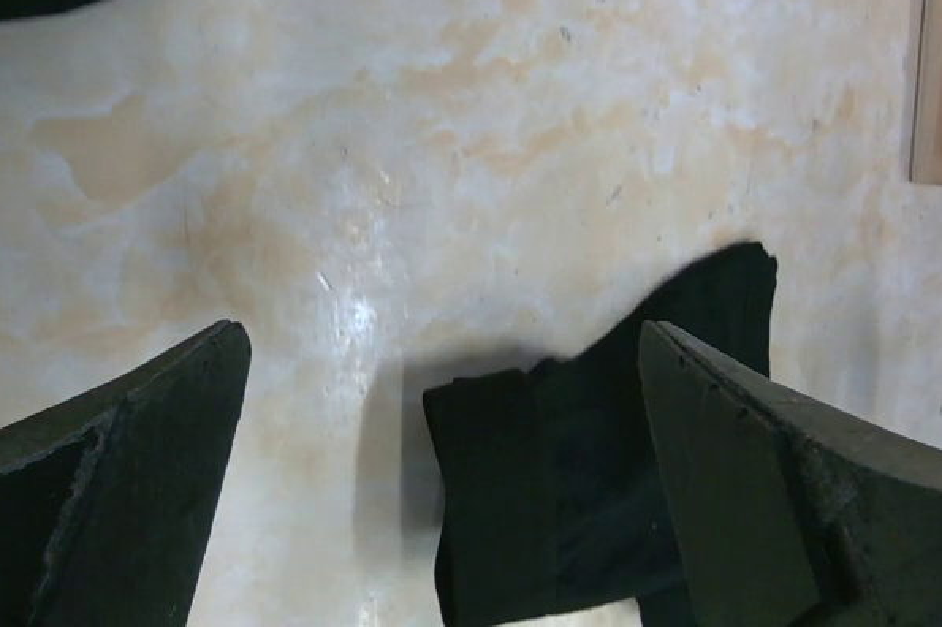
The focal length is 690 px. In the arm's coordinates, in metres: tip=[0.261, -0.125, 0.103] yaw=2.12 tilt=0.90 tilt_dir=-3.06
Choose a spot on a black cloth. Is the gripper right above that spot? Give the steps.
Black cloth: pixel (510, 543)
Spot straight below the gripper: (307, 283)
Error right in the picture ≈ 0.059 m
Error up in the picture ≈ -0.090 m
Picture right, in the arm's axes = (cos(yaw), sin(yaw)) = (cos(2.12), sin(2.12)) = (-0.522, 0.853)
Picture up, in the arm's axes = (-sin(yaw), cos(yaw)) = (-0.853, -0.522)
Move = error right × picture right + error up × picture up = 0.059 × (-0.522, 0.853) + (-0.090) × (-0.853, -0.522) = (0.046, 0.097) m
Target = tip + move = (0.261, -0.125) + (0.046, 0.097) = (0.307, -0.028) m
Distance to move = √(0.046² + 0.097²) = 0.107 m
Lined up (within 0.02 m)? 0.107 ≥ 0.02, so no
